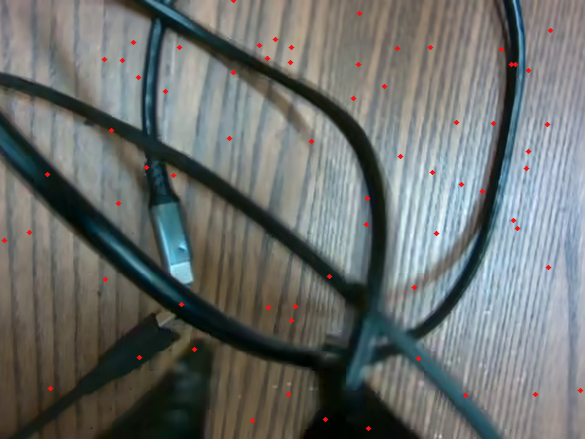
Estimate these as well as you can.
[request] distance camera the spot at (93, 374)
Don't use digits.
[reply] five inches
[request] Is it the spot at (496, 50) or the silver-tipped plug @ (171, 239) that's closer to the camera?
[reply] the silver-tipped plug @ (171, 239)
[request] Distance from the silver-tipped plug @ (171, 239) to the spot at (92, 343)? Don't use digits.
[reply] two inches
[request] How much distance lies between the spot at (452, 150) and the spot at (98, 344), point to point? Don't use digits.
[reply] six inches
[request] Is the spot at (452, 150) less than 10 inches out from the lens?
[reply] yes
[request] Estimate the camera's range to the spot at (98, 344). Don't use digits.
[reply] five inches
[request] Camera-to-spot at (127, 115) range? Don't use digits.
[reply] five inches
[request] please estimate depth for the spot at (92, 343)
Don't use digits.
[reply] five inches
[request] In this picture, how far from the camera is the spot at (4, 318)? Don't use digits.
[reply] five inches
